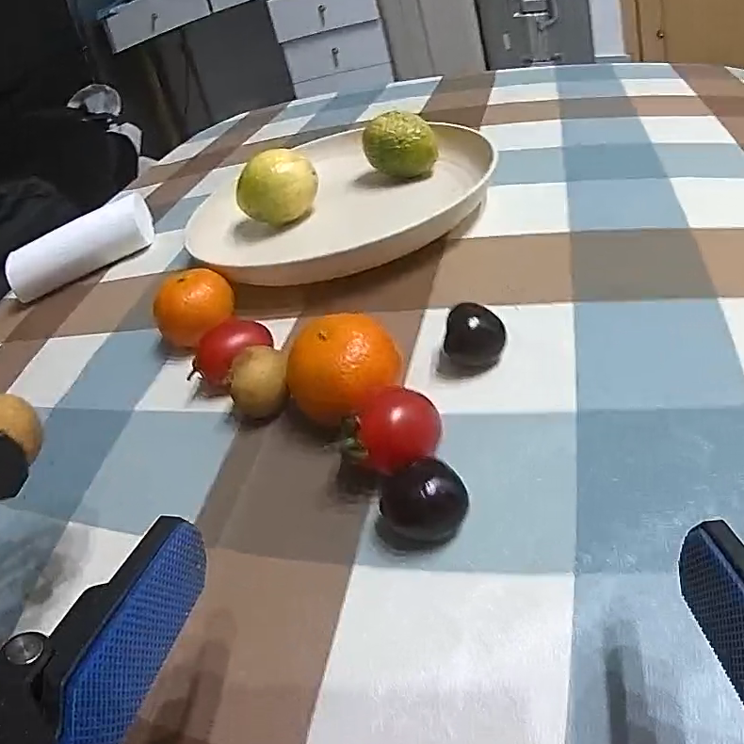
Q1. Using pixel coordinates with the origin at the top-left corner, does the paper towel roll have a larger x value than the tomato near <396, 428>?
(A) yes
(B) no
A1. B

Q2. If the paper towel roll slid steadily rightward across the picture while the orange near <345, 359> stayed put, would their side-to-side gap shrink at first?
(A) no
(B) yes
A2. B

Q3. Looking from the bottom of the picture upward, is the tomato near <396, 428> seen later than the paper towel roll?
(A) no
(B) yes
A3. A

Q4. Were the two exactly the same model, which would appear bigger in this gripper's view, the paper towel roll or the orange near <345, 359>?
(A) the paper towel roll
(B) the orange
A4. B

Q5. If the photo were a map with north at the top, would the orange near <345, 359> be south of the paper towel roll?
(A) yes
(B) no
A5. A

